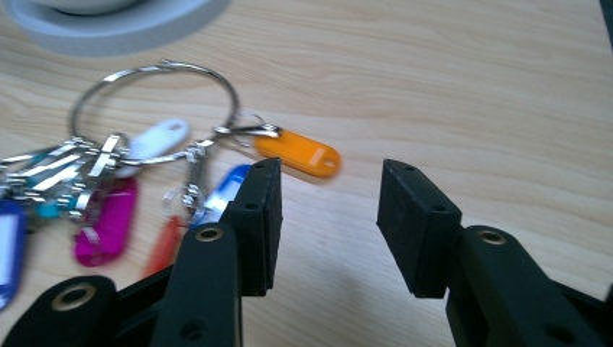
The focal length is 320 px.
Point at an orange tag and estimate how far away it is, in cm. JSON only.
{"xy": [299, 152], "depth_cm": 16.1}
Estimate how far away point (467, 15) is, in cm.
24.2
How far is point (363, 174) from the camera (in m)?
0.162
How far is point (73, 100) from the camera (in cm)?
19.0
